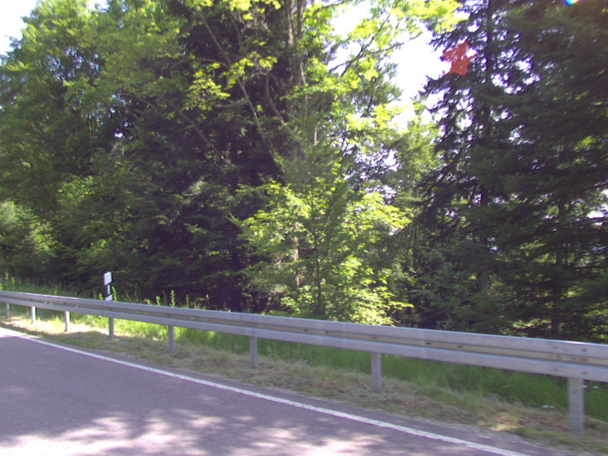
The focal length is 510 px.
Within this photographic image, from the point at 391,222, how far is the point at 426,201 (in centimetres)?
1428

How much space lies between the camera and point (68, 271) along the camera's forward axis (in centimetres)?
3301

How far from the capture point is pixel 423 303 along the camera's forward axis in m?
31.0

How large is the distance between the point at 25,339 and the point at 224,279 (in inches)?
262

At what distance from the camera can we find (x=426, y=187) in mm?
31388

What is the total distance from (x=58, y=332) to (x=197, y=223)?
5856 millimetres

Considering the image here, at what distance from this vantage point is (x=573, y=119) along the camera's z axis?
7905mm

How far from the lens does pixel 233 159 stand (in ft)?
56.2

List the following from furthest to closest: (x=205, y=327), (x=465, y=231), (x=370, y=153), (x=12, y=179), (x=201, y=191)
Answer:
(x=12, y=179) → (x=465, y=231) → (x=370, y=153) → (x=201, y=191) → (x=205, y=327)

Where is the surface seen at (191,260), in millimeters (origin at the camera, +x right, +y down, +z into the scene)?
(-3694, 1047, 16343)

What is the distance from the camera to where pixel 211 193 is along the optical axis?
1562 centimetres

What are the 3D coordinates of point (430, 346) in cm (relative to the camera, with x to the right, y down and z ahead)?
(755, 697, 3111)

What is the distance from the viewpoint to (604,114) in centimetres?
789

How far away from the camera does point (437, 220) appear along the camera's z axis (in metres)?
32.4

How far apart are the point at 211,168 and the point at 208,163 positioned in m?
0.19

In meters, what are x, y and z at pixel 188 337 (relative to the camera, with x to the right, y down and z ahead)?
(-2.52, 2.31, 10.87)

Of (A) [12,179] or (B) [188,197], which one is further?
(A) [12,179]

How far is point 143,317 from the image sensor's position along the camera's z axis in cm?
873

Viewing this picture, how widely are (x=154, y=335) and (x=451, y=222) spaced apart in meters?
23.7

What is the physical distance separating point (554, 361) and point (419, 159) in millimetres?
17830

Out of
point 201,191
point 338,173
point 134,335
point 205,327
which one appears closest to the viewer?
point 205,327

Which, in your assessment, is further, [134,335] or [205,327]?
[134,335]

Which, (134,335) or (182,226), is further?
(182,226)
